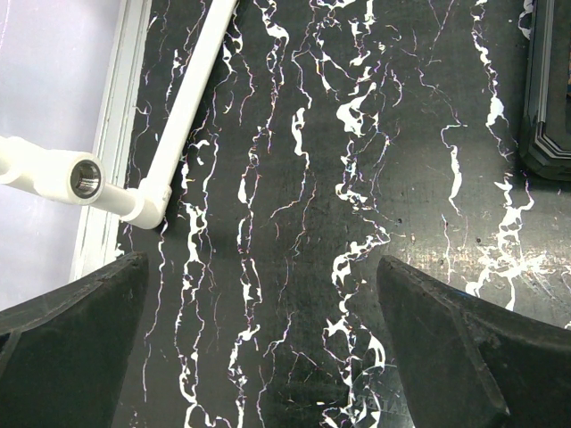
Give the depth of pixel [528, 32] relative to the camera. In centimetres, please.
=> 35.6 centimetres
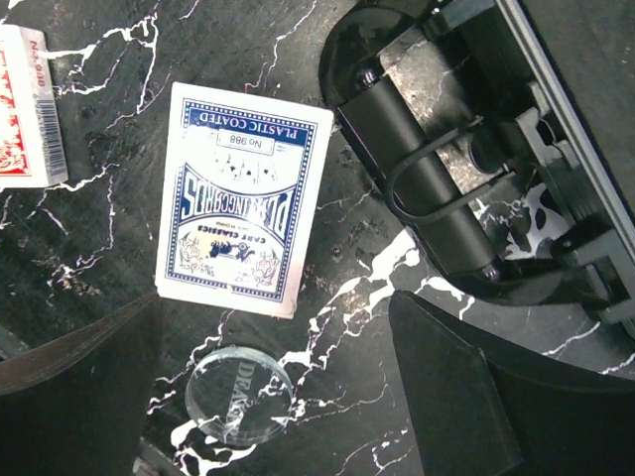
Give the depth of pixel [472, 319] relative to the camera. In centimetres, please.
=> 22.0 centimetres
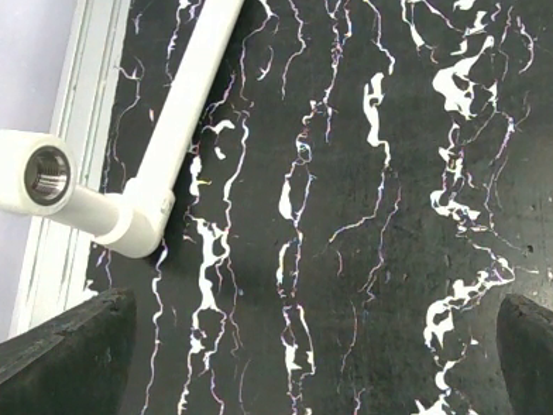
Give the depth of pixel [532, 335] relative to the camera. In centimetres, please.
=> 12.1 centimetres
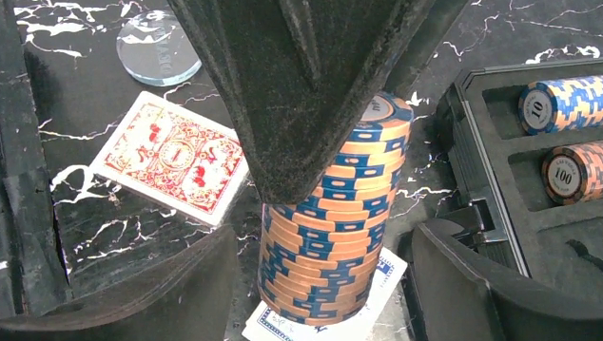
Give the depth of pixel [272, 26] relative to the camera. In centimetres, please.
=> 8.4 centimetres
